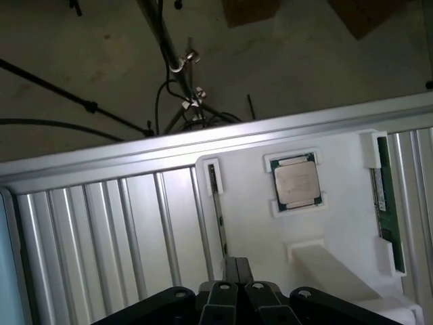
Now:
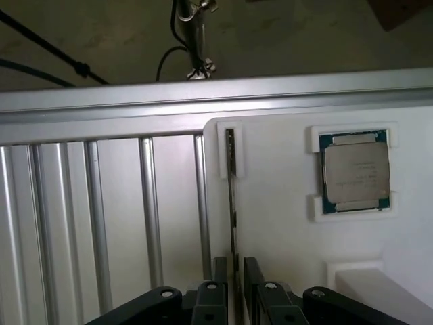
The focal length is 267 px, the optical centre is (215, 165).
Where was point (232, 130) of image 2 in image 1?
[212, 164]
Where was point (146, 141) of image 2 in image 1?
[158, 174]
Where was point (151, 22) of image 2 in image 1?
[145, 54]
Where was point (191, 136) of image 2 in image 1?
[188, 168]
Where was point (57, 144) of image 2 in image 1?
[100, 183]
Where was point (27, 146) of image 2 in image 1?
[80, 186]
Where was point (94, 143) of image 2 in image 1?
[123, 179]
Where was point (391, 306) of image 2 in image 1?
[317, 263]
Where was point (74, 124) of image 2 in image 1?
[110, 169]
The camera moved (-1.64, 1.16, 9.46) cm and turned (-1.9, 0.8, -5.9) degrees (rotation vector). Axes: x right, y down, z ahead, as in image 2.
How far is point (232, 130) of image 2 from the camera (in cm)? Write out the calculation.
In image 1: (212, 164)
Lens distortion: small
Without the rotation = (212, 164) rotated by (1.9, -0.8, 5.9) degrees = (209, 155)
Disparity in y = 155 - 130 = 25 px
Pixels from centre = 155 - 165 = -10 px
Depth = (focal length · move down - pixels from centre · move ahead) / disparity = (267 · 1.16 - (-10) · 9.46) / 25 = (309.72 - (-94.6)) / 25 = 404.32 / 25 = 16.2 cm
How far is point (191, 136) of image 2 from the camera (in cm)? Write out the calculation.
In image 1: (188, 168)
Lens distortion: small
Without the rotation = (188, 168) rotated by (1.9, -0.8, 5.9) degrees = (185, 156)
Disparity in y = 156 - 136 = 20 px
Pixels from centre = 156 - 165 = -9 px
Depth = (focal length · move down - pixels from centre · move ahead) / disparity = (267 · 1.16 - (-9) · 9.46) / 20 = (309.72 - (-85.14)) / 20 = 394.86 / 20 = 19.7 cm
